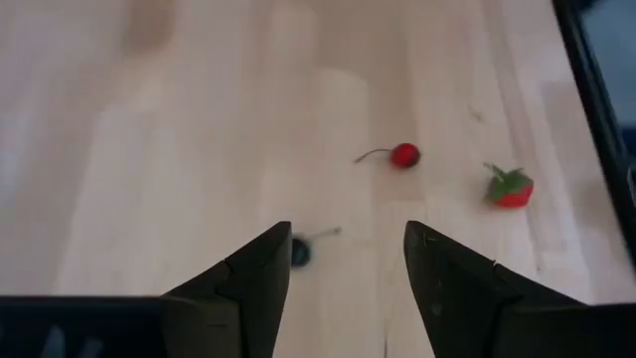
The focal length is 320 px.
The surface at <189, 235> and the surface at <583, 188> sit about 36.5 centimeters from each other.
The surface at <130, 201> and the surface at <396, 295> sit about 22.5 centimeters from each other.
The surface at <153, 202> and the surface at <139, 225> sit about 2.0 centimeters from each other.
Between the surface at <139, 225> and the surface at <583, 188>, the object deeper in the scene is the surface at <583, 188>.
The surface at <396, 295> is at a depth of 25.6 centimeters.
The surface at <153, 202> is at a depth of 25.7 centimeters.
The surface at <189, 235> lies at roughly 25.3 centimeters from the camera.
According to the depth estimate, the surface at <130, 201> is 25.6 centimeters from the camera.
